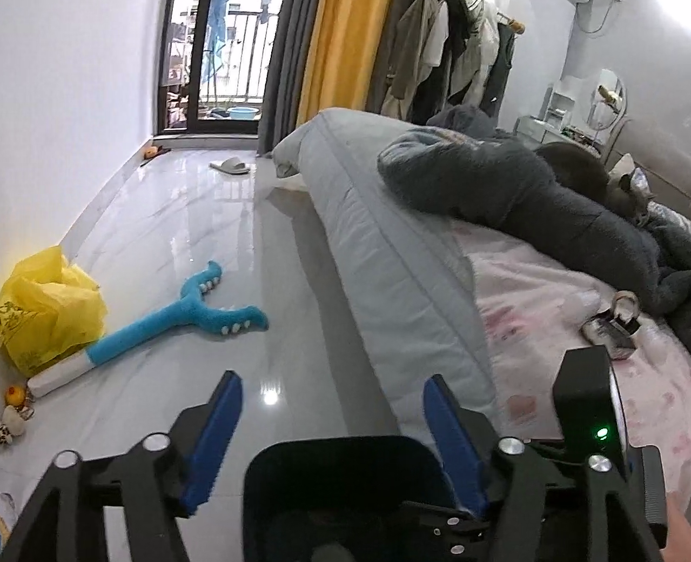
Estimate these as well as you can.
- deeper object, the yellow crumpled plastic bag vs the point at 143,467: the yellow crumpled plastic bag
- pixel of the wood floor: wood floor not found
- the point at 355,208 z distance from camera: 67.4 centimeters
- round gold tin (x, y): no round gold tin in view
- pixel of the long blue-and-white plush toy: 179,312
